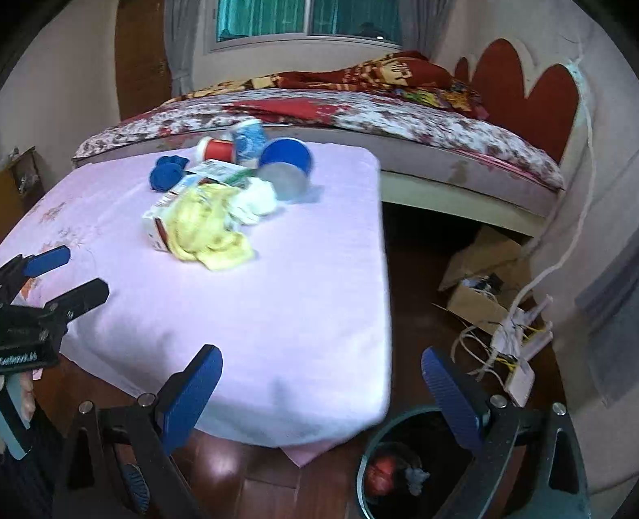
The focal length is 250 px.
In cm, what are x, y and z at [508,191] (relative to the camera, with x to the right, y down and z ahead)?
(58.2, -22.1, 58.9)

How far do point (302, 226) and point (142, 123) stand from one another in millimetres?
793

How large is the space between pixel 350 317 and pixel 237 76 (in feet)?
7.366

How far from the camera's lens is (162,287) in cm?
21.9

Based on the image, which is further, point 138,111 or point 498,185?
point 138,111

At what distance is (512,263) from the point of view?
754mm

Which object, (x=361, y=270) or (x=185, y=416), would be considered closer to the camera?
(x=185, y=416)

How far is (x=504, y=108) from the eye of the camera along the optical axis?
79.7 centimetres

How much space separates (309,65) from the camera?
5.033ft

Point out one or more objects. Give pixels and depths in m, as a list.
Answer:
- floral cover (359, 114): 0.560 m
- cardboard box (481, 280): 0.796 m
- power strip (517, 353): 0.571 m
- yellow wrapper (209, 227): 0.226 m
- black bin (400, 463): 0.404 m

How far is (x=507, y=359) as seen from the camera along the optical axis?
1.870 ft

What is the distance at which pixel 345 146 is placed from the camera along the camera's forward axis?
52.9 cm

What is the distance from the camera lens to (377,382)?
159 mm

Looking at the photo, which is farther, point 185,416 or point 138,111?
point 138,111

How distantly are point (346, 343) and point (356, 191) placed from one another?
251mm

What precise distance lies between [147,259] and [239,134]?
0.236 m

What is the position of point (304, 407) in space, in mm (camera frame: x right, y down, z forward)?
(-11, 103, 152)

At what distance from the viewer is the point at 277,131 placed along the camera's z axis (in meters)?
0.583
